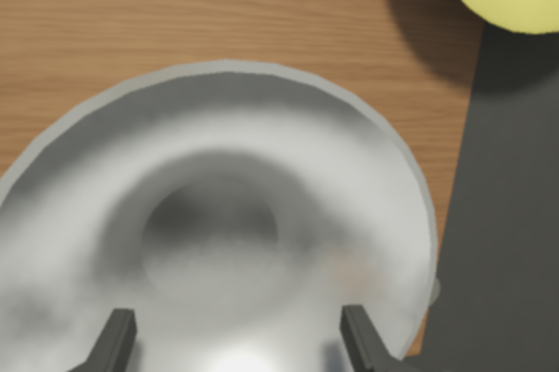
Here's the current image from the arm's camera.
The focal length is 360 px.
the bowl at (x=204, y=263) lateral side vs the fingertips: left
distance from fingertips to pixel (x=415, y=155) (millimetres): 117
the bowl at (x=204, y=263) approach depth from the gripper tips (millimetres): 30
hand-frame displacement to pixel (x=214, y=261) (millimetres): left 11, up 4, forward 31
